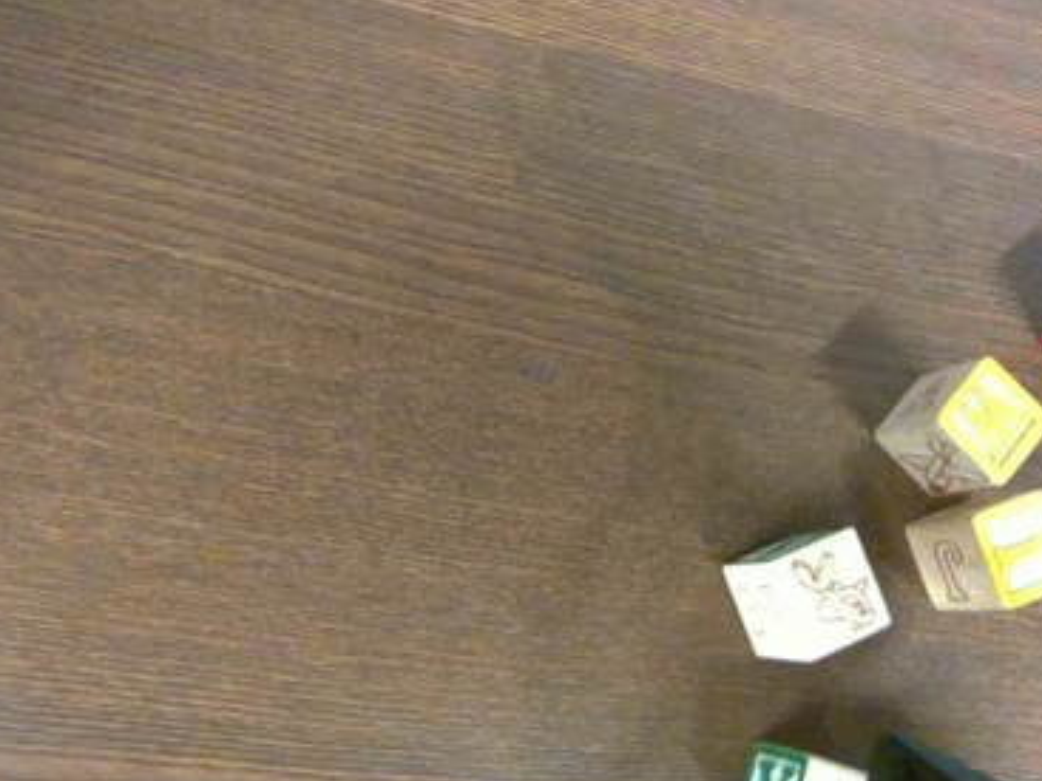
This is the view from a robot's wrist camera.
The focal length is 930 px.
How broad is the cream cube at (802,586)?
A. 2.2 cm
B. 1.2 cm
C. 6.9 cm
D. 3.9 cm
D
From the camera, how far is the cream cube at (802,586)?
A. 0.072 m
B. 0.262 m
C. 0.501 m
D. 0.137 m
B
